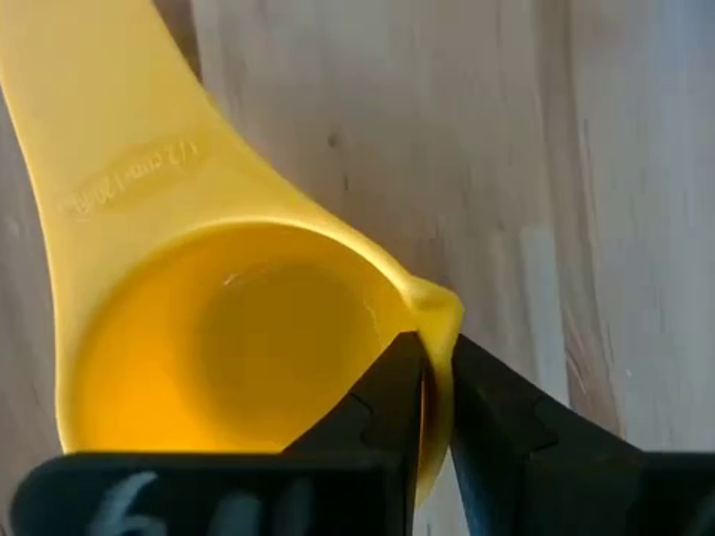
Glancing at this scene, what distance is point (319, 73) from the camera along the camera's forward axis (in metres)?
0.126

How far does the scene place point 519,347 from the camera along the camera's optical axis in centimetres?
13.3

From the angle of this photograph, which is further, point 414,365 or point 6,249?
point 6,249

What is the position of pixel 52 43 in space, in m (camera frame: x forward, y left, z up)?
(0.096, 0.058, 0.043)

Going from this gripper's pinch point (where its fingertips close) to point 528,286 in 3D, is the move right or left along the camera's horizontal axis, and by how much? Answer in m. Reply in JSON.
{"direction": "right", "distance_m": 0.030}

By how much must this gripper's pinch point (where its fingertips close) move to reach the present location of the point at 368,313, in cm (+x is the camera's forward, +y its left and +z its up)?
(0.8, 1.5, 0.9)

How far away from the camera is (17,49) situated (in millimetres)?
94

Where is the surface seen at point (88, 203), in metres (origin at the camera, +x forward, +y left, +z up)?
(0.091, 0.049, 0.012)

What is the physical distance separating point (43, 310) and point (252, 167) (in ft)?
0.243

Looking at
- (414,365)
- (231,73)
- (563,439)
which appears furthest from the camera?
(231,73)

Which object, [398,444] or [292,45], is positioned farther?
[292,45]

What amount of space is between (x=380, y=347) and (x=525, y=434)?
0.194 feet

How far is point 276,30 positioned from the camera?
125 millimetres

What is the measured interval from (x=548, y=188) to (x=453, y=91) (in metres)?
0.037

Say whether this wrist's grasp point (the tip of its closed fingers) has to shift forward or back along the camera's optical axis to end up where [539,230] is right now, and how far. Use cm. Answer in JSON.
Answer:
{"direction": "forward", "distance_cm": 2.3}

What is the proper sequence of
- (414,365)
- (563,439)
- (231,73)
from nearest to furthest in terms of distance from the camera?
(563,439) < (414,365) < (231,73)

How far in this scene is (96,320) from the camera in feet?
0.297

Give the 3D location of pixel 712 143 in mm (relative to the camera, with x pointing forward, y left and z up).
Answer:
(132, -103, 36)

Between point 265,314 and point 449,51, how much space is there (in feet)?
0.274

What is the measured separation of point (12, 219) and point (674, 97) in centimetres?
17.9

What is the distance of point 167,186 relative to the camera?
91 millimetres

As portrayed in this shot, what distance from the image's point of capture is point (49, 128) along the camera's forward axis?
9.3cm

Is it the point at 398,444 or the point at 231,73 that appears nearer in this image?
the point at 398,444

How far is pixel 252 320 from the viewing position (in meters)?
0.117

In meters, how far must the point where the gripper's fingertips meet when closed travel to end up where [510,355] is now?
0.036

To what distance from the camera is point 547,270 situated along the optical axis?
132 mm
